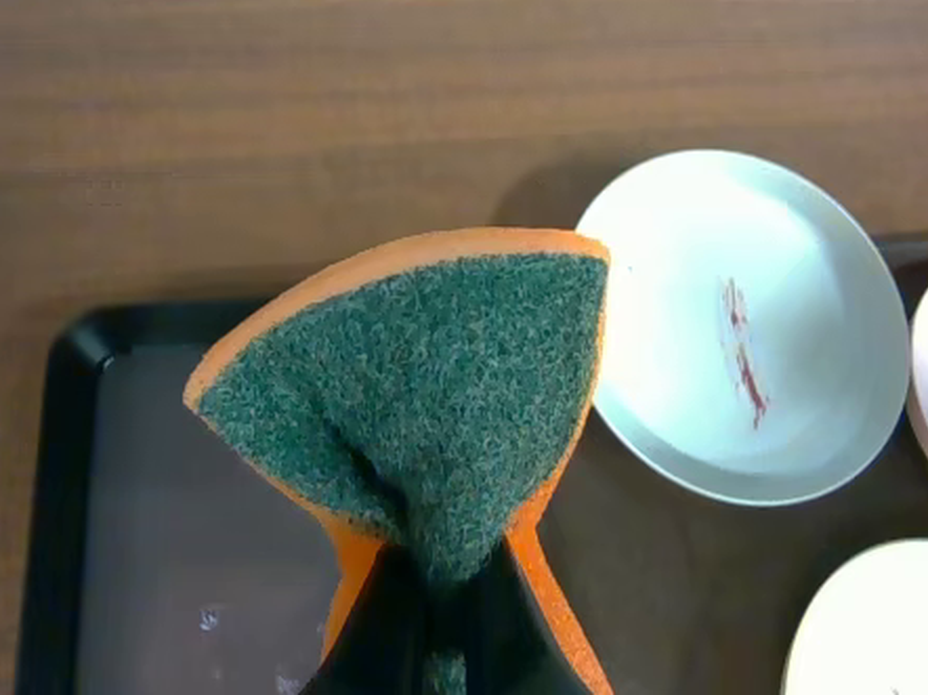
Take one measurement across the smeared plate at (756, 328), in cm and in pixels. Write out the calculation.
True size ≈ 19.0 cm
Edges: (728, 151), (766, 504)
Size in pixels = √((766 - 728)² + (504 - 151)²) = 355 px
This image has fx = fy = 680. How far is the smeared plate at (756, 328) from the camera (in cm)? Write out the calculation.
Distance = focal length × true size / size in pixels = 680 × 19.0 / 355 = 36.4 cm
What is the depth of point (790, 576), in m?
0.326
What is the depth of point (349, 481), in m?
0.084
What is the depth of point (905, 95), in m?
0.485
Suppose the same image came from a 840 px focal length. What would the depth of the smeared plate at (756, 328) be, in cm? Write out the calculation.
Distance = focal length × true size / size in pixels = 840 × 19.0 / 355 = 45.0 cm
